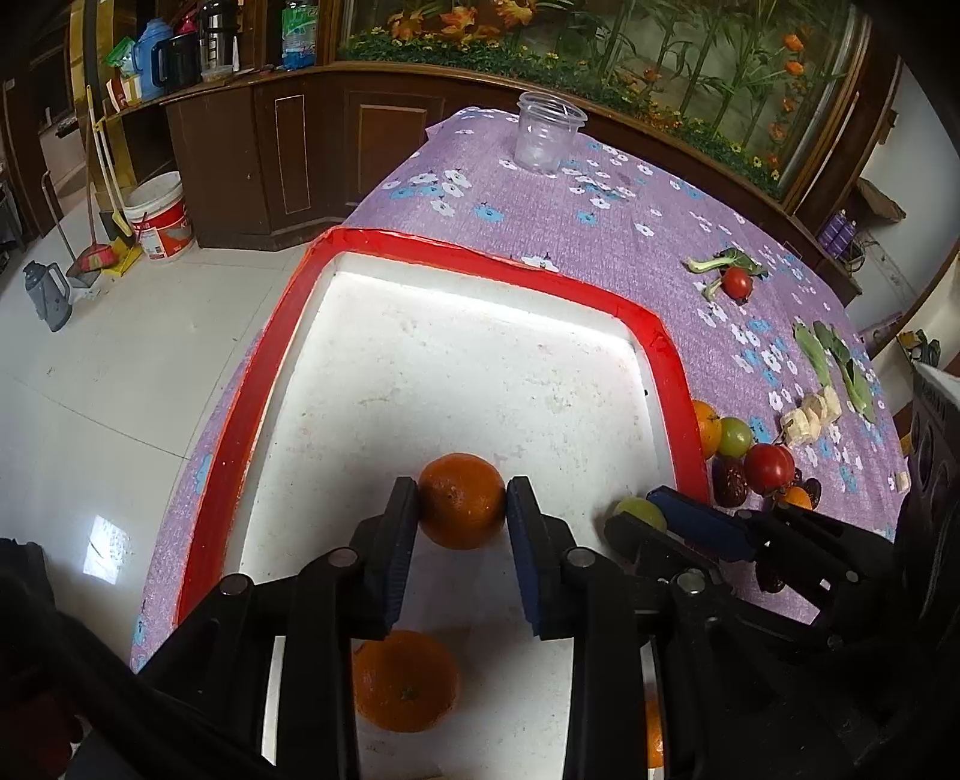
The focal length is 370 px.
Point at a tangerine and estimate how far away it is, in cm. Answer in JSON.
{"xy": [461, 491], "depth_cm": 11.8}
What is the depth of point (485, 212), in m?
0.28
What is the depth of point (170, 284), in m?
1.13
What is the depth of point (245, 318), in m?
1.11
